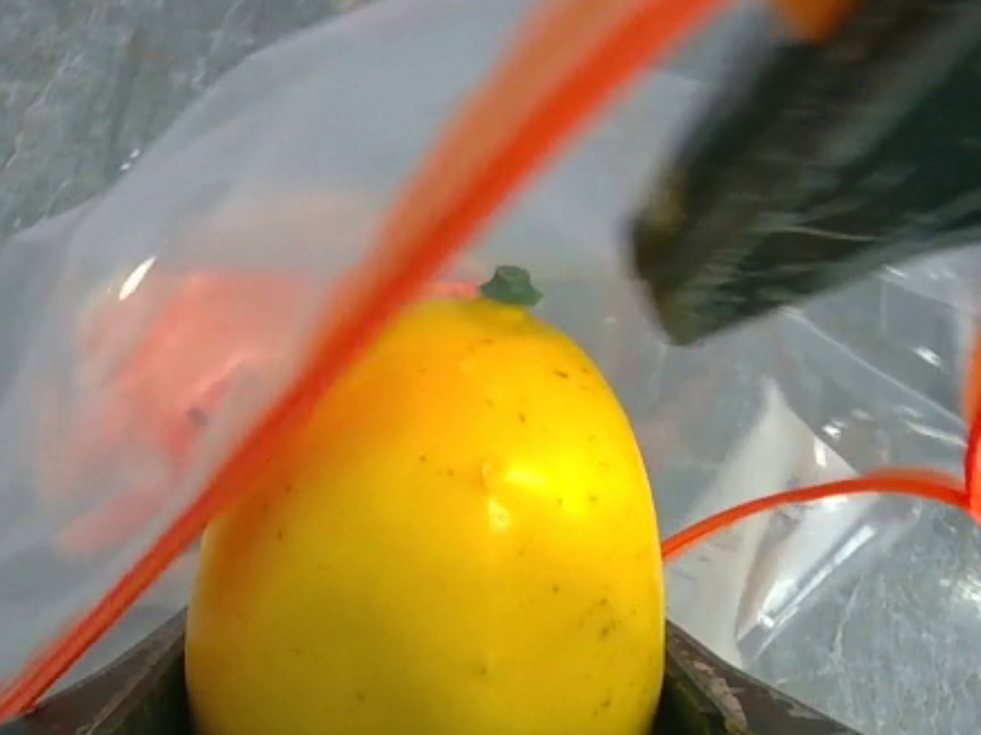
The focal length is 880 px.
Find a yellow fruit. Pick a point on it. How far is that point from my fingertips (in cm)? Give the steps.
Where the fingertips would meet: pixel (417, 610), depth: about 14.9 cm
Yellow fruit: pixel (429, 612), depth: about 8.8 cm
Forward = object depth - fingertip depth = 8.8 - 14.9 = -6.1 cm
Right of the fingertips: about 0.2 cm
Down from the fingertips: about -0.8 cm
Total distance = sqrt(forward^2 + right^2 + down^2) = sqrt((-6.1)^2 + 0.2^2 + (-0.8)^2) = 6.2 cm
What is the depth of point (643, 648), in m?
0.10
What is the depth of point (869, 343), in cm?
39.7
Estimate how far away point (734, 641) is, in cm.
33.7
